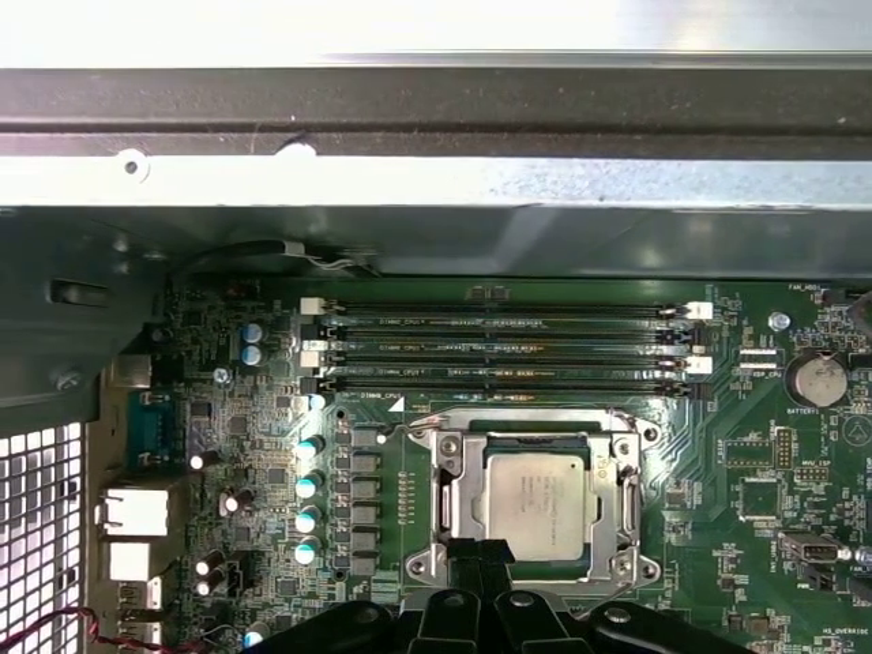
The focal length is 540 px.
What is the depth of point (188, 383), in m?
0.224
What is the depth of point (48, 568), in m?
0.172
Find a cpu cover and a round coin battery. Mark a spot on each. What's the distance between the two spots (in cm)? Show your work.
Cpu cover: pixel (455, 504), depth ~ 21.4 cm
Round coin battery: pixel (818, 379), depth ~ 21.2 cm
Gap in the image plane ~ 15.2 cm
Depth gap = 21.4 - 21.2 = 0.2 cm
Total distance = sqrt(gap in the image plane**2 + depth gap**2) = sqrt(15.2**2 + 0.2**2) = 15.2 cm
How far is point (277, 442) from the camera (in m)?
0.223
